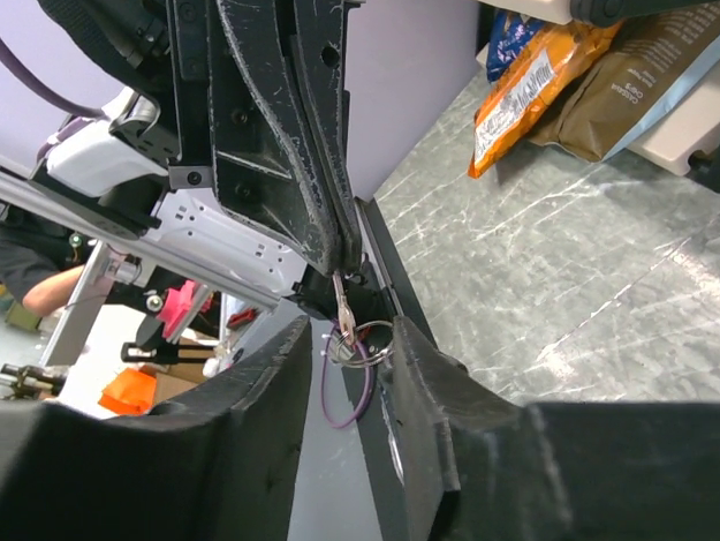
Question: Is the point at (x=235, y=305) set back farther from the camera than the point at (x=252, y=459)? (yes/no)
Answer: Yes.

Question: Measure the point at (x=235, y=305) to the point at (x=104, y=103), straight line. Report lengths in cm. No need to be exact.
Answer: 62

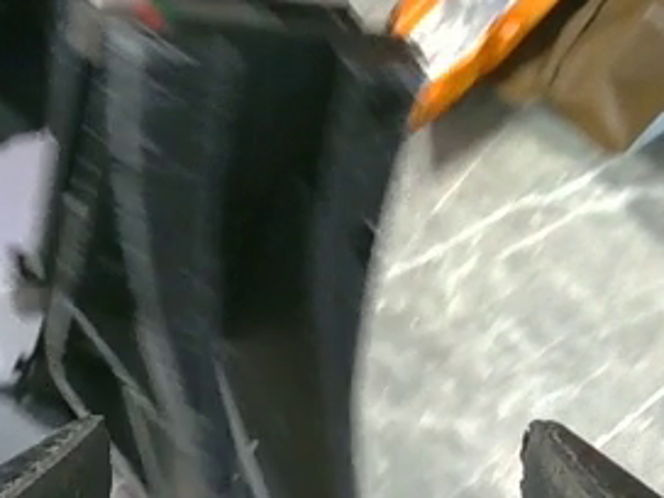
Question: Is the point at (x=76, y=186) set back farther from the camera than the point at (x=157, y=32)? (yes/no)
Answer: Yes.

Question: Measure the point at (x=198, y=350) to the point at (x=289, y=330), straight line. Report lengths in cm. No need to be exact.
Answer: 3

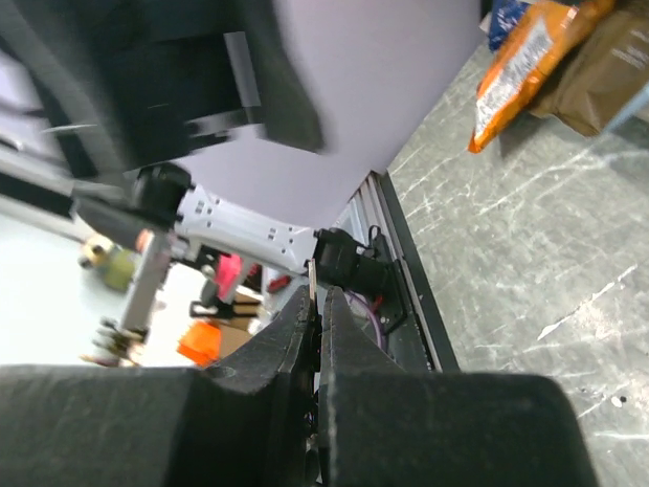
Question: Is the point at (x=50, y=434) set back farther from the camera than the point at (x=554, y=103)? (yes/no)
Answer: No.

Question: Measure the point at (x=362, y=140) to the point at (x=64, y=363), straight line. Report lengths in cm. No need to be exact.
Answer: 257

